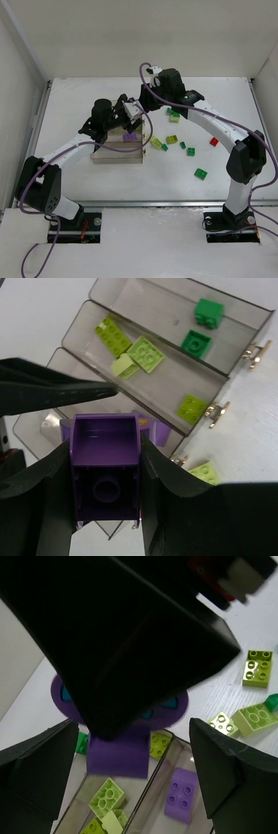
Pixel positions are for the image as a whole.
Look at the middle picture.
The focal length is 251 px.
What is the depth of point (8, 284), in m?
0.516
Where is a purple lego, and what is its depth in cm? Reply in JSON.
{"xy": [106, 442], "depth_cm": 12.7}
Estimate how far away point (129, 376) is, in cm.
37.4
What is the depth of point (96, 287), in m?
0.350
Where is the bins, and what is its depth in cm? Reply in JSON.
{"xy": [122, 278], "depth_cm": 38.3}
